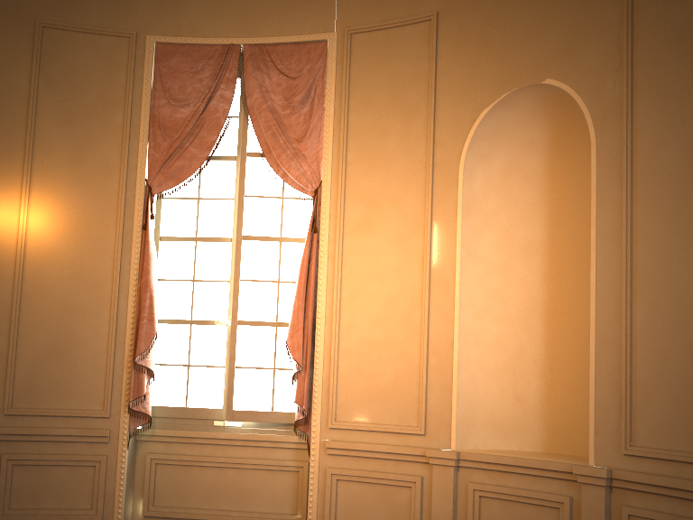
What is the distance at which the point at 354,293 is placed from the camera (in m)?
5.46

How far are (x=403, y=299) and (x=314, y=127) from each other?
1.42 metres

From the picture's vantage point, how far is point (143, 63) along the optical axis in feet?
19.6

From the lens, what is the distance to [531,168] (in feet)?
17.5

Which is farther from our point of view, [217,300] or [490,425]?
[217,300]

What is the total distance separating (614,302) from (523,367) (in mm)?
1002

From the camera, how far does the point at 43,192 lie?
572cm

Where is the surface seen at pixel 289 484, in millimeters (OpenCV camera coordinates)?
(-409, 1599, 5642)

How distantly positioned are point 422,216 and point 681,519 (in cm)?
243

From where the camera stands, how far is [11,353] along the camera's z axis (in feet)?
18.0

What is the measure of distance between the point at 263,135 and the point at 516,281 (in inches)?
82.7

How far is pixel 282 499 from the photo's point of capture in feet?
18.5

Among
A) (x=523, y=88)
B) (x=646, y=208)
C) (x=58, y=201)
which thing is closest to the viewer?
(x=646, y=208)

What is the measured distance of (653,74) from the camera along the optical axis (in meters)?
4.28

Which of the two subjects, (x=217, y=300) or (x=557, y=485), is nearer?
(x=557, y=485)

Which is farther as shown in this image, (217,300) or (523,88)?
(217,300)

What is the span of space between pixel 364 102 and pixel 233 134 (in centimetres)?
109

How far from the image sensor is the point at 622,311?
426 centimetres

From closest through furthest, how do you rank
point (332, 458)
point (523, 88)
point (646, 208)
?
point (646, 208) → point (523, 88) → point (332, 458)

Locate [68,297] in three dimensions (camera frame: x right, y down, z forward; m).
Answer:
(-1.97, 0.27, 5.66)

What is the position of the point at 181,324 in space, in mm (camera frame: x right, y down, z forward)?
(-1220, 479, 5923)

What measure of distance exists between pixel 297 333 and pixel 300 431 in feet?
2.47

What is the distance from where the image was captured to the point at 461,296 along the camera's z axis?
16.7 ft
